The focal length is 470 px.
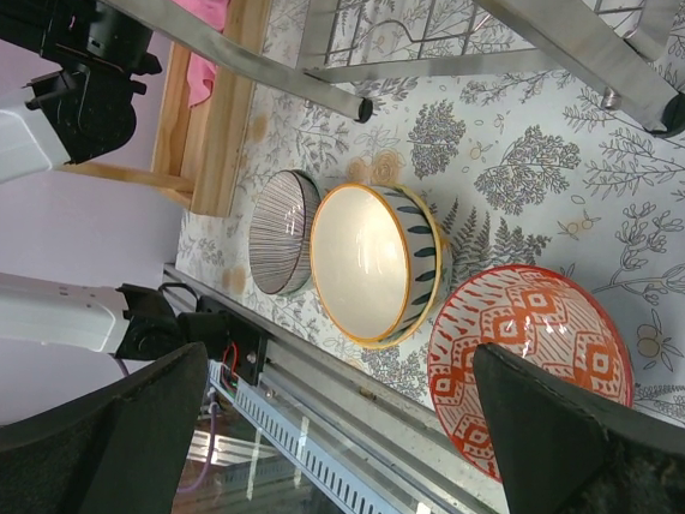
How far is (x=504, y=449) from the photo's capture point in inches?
4.67

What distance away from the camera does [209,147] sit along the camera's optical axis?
0.63 metres

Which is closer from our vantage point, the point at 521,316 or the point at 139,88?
the point at 521,316

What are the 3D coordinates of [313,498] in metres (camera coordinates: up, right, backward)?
(-0.245, -0.029, -0.465)

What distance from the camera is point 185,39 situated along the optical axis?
1.015 feet

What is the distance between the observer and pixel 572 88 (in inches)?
11.66

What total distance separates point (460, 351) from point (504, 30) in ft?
0.75

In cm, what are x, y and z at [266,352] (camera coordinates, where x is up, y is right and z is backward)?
(-11.5, -9.1, -56.3)

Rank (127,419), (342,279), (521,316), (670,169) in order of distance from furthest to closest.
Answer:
(342,279), (521,316), (670,169), (127,419)

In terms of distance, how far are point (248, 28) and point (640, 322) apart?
56.9cm

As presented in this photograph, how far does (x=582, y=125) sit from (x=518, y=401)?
0.782 feet

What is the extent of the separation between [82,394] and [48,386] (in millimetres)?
865

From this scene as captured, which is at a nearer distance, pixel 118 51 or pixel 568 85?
pixel 568 85

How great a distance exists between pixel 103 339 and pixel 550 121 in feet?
1.56

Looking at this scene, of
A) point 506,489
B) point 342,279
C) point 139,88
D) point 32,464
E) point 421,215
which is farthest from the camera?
point 139,88

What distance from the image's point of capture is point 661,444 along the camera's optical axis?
0.06 meters

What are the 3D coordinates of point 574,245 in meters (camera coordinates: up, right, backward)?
(0.007, 0.142, -0.286)

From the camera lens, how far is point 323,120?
50.9 cm

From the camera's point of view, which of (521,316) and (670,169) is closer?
(670,169)

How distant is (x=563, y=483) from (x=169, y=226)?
869mm

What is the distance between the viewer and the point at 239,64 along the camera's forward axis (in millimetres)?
351

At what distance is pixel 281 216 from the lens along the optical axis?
0.48 metres

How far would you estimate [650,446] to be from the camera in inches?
2.44
